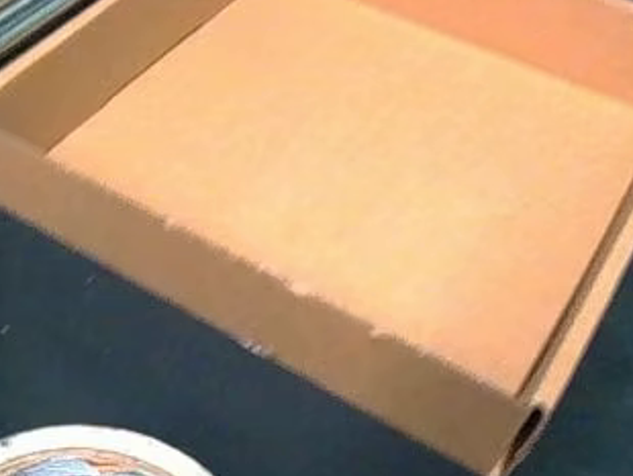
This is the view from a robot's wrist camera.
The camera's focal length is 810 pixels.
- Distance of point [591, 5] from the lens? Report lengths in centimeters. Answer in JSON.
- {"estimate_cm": 33.7}
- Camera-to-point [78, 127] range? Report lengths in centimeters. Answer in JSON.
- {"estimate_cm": 30.7}
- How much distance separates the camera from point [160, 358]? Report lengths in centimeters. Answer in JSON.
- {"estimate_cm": 24.0}
